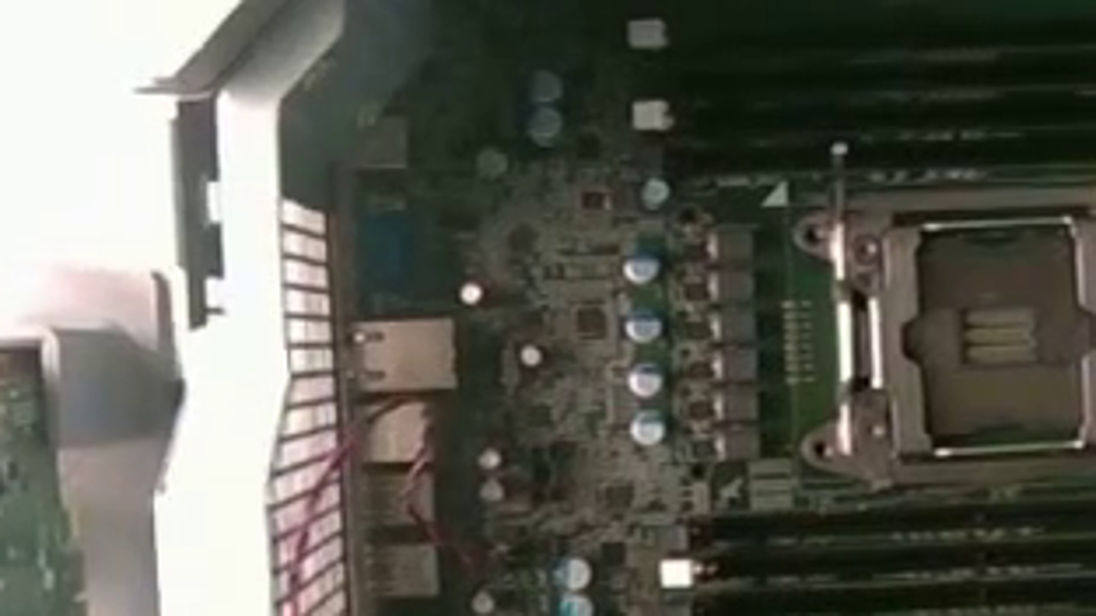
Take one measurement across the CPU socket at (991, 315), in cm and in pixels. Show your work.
Physical size ≈ 7.5 cm
Edges: (988, 191), (997, 481)
Size in pixels = √((997 − 988)² + (481 − 191)²) = 290 px
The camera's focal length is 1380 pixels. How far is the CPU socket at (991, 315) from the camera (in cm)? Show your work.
Distance from the camera = focal length × physical size / size in pixels = 1380 × 7.5 / 290 = 35.7 cm
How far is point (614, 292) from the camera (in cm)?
35.5
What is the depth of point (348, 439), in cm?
32.2
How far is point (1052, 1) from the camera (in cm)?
35.4
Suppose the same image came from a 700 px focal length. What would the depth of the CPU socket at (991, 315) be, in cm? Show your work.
Distance from the camera = focal length × physical size / size in pixels = 700 × 7.5 / 290 = 18.1 cm
